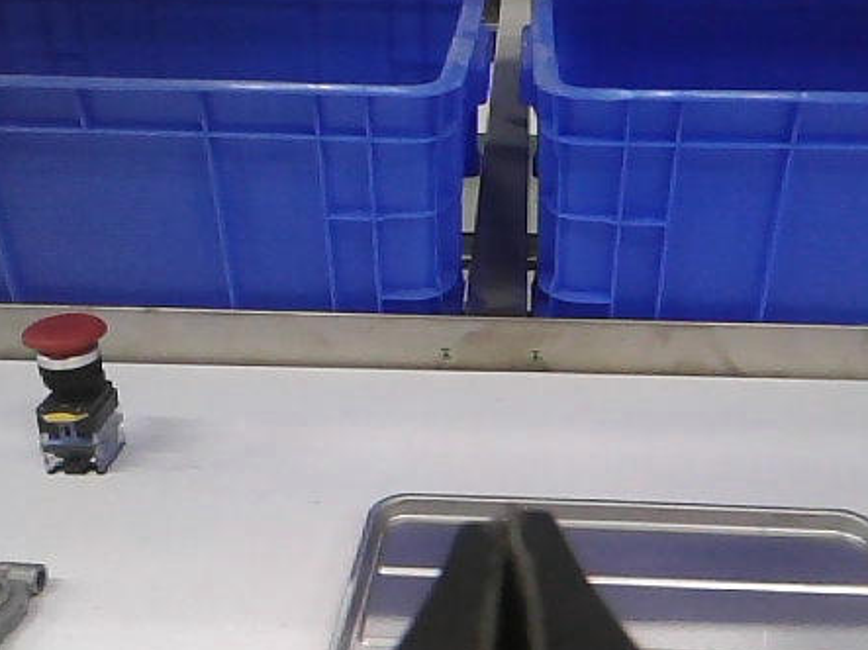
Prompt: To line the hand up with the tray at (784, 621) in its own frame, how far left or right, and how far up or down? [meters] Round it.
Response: 0.12 to the right, 0.18 down

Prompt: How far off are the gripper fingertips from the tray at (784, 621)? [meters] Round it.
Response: 0.31

